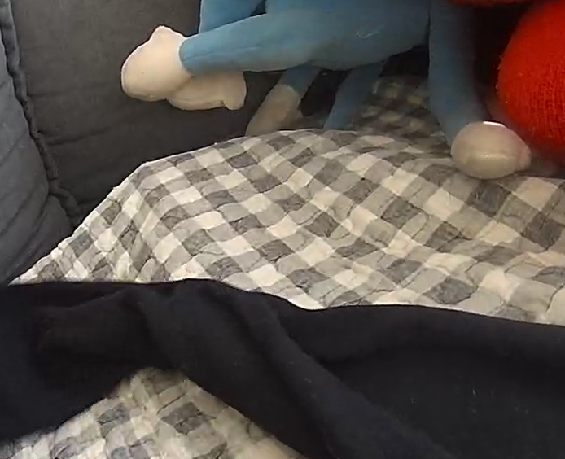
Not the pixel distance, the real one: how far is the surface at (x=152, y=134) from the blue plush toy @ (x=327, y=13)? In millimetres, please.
193
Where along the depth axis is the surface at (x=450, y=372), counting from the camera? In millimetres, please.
187
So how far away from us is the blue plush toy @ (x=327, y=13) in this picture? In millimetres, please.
423
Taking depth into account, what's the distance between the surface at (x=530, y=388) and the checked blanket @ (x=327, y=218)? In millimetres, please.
188
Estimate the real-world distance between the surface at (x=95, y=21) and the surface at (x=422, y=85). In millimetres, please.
289
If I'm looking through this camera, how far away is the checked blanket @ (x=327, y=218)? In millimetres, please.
345
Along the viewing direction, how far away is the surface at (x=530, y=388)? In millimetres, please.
173
